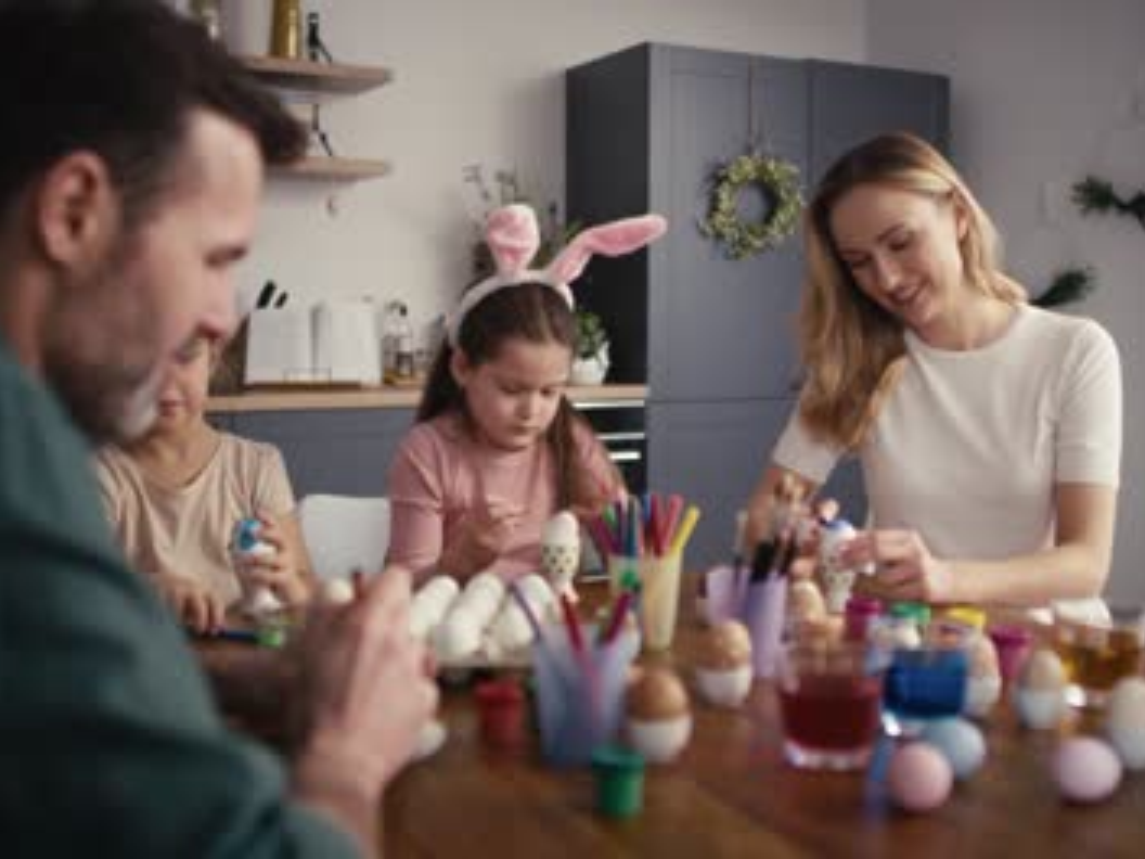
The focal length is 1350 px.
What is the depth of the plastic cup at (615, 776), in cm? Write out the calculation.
Opposite edges: (618, 742), (618, 819)
Physical size ≈ 5.6 cm
Apparent size = 819 − 742 = 77 px
Depth = focal length × physical size ÷ apparent size = 1350 × 5.6 ÷ 77 = 98.2 cm
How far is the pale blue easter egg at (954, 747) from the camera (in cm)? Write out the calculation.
Opposite edges: (930, 721), (977, 772)
Physical size ≈ 5.3 cm
Apparent size = √((977 − 930)² + (772 − 721)²) = 69 px
Depth = focal length × physical size ÷ apparent size = 1350 × 5.3 ÷ 69 = 103.7 cm
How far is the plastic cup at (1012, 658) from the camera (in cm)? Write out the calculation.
Opposite edges: (994, 626), (1010, 683)
Physical size ≈ 5.7 cm
Apparent size = √((1010 − 994)² + (683 − 626)²) = 59 px
Depth = focal length × physical size ÷ apparent size = 1350 × 5.7 ÷ 59 = 130.4 cm
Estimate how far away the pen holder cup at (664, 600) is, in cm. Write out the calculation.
Opposite edges: (662, 556), (660, 650)
Physical size ≈ 10.3 cm
Apparent size = √((662 − 660)² + (650 − 556)²) = 94 px
Depth = focal length × physical size ÷ apparent size = 1350 × 10.3 ÷ 94 = 147.9 cm
